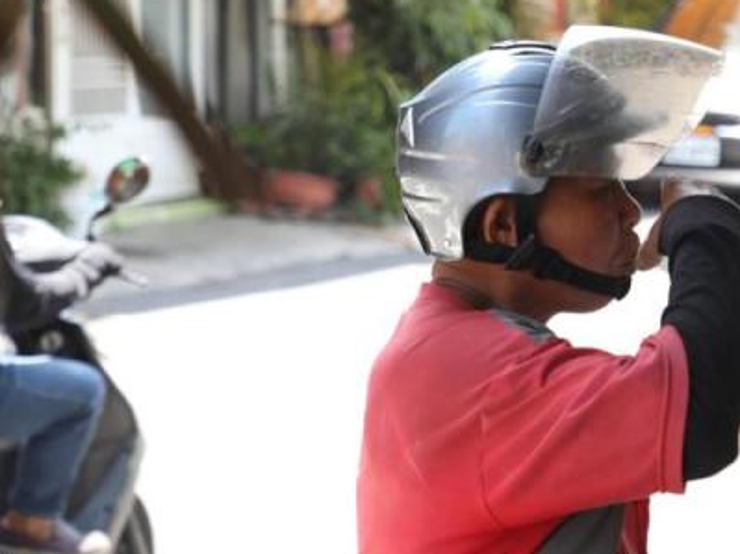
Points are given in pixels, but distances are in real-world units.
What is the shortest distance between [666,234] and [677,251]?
0.05 m

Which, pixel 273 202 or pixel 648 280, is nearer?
pixel 273 202

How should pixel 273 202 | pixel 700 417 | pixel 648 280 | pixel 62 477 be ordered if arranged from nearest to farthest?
1. pixel 273 202
2. pixel 700 417
3. pixel 62 477
4. pixel 648 280

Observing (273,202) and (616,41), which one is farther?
(616,41)

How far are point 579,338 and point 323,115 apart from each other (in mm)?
5478

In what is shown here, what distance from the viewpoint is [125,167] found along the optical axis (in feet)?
18.9

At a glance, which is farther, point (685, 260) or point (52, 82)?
point (52, 82)

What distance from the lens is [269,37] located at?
17.1m

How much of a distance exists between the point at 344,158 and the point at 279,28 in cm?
177

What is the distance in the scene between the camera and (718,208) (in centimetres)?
308

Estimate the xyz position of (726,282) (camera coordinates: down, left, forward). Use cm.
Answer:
(1, -44, 294)

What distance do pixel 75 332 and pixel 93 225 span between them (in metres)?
0.33

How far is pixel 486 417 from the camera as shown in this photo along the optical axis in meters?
2.80

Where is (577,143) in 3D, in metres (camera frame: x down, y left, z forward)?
(-0.16, -0.25, 2.92)

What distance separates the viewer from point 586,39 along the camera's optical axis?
2.95m

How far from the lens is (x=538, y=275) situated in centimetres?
301

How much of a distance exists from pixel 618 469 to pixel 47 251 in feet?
11.3

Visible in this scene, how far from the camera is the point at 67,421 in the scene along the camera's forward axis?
5.72 meters

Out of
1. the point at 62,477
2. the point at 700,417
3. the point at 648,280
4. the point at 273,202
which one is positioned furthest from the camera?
the point at 648,280

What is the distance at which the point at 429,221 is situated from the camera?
304 centimetres

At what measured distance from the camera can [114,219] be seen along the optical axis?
14796 millimetres

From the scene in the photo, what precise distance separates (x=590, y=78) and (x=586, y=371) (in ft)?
1.22

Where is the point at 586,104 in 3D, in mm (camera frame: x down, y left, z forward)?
(-209, -263, 2907)
